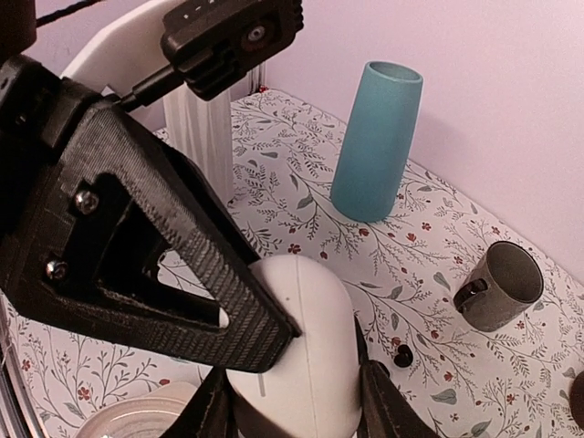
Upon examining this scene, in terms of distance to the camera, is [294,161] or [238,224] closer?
[238,224]

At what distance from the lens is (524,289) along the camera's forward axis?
0.308 metres

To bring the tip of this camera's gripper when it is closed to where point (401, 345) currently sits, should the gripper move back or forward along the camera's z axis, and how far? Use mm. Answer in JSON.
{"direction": "forward", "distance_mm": 220}

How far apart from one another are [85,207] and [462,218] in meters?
0.530

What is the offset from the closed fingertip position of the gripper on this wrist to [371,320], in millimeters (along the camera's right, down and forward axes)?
(90, 68, 248)

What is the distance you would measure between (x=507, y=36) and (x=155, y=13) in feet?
1.591

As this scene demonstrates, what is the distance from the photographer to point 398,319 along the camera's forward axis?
1.127 feet

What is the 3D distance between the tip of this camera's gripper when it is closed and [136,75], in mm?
120

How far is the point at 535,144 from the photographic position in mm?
380

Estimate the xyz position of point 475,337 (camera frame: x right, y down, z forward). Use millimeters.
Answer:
(231, 152, 328)

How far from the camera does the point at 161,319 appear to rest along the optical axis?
0.070 m

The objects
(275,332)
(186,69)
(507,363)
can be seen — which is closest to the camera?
(275,332)

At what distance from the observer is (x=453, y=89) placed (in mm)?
444

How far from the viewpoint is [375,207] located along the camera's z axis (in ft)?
1.386

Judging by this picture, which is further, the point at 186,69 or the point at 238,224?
the point at 238,224

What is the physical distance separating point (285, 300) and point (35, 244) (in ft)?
0.226

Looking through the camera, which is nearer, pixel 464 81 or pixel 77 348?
pixel 77 348

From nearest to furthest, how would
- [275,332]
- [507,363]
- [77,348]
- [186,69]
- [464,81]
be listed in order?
[275,332] → [186,69] → [77,348] → [507,363] → [464,81]

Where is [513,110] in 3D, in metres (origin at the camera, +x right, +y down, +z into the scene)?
(0.345, -0.167, 0.385)

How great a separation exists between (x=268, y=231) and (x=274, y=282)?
1.117 feet

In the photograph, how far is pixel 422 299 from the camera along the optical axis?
1.195 ft

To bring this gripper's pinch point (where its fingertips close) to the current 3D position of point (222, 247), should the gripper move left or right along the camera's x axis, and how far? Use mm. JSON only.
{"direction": "left", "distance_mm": 18}

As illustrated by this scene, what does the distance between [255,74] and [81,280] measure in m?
0.780

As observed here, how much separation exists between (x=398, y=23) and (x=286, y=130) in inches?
11.82

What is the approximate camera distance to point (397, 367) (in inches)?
11.88

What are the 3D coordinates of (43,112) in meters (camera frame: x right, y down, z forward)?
(-0.070, -0.029, 0.064)

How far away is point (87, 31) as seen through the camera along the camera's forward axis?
0.403 meters
